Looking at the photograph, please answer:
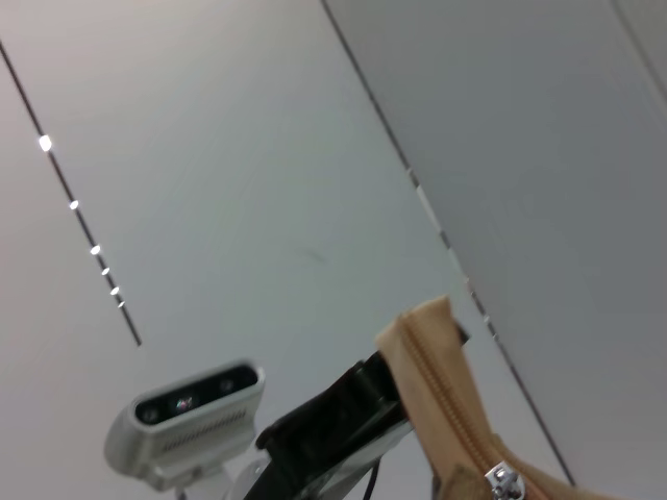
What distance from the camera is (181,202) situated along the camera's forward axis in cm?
80.2

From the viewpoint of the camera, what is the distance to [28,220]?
29.83 inches

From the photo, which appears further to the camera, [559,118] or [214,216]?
[214,216]

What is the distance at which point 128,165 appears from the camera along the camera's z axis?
0.795 metres

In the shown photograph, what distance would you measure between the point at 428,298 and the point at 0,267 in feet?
1.737

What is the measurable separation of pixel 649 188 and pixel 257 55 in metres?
0.525

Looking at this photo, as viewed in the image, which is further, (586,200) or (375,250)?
(375,250)

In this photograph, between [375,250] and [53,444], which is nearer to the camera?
[53,444]

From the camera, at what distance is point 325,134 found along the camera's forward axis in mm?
863

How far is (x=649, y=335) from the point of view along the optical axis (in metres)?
0.643

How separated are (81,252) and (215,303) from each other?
16.9 centimetres

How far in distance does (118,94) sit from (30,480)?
47.0 centimetres

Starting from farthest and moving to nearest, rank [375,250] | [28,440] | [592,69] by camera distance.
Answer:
[375,250] → [28,440] → [592,69]

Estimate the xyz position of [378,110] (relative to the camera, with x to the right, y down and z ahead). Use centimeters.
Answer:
(5.4, -19.7, 88.5)

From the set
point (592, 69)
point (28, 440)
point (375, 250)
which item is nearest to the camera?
point (592, 69)

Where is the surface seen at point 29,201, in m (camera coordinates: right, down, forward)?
(-0.371, -0.060, 0.761)

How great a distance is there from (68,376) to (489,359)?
53.0 centimetres

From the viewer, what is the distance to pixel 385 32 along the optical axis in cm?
81.0

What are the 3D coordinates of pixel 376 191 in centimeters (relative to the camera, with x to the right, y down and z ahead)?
(5.0, -8.3, 86.5)

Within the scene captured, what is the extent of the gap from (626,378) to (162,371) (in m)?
0.529

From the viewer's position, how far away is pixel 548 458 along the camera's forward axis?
0.850 meters

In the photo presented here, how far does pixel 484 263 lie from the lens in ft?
2.716

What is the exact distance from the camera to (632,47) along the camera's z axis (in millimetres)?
555
